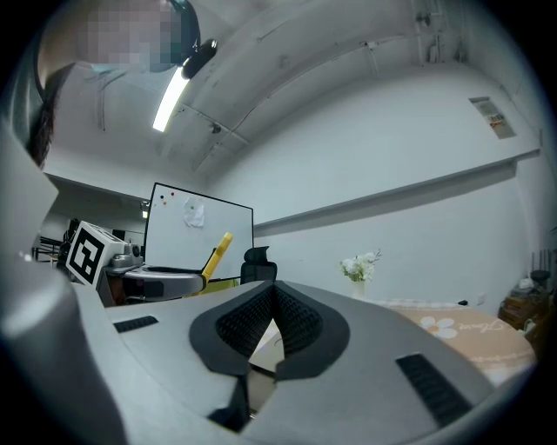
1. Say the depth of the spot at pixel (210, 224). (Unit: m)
approx. 1.263 m
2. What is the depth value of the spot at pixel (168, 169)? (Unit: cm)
approx. 237.2 cm
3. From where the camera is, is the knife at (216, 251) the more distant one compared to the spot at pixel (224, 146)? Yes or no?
no
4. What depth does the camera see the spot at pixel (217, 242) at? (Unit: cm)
approx. 128.2 cm
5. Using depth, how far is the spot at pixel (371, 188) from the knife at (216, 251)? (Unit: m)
approx. 1.197 m
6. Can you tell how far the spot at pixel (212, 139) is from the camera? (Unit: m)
approx. 2.233 m
